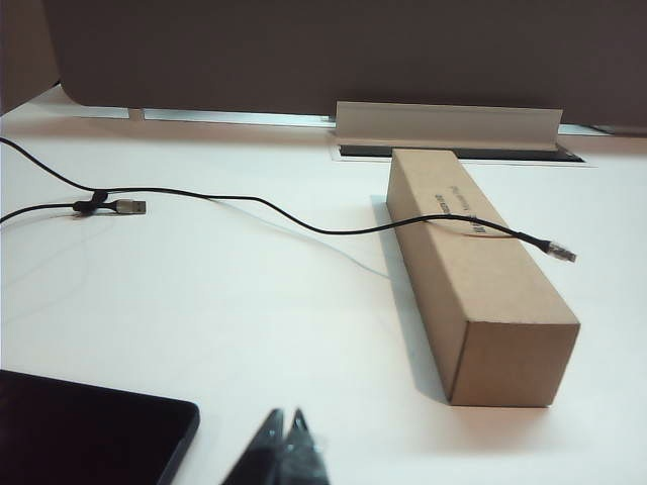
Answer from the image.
Operator: Estimate depth: point (211, 335). [millimeters]
Robot: ~329 mm.
Operator: Estimate depth: point (429, 165). [millimeters]
Robot: ~466 mm.
Operator: Estimate depth: point (278, 324). [millimeters]
Robot: ~344 mm.
Operator: Estimate depth: point (308, 95). [millimeters]
Robot: ~741 mm.
Operator: Estimate depth: point (397, 284). [millimeters]
Robot: ~398 mm.
Operator: Estimate depth: point (245, 251). [millimeters]
Robot: ~429 mm.
Operator: Checking: how far is point (336, 353) from my camera right now, in millimeters?
Robot: ~323 mm.
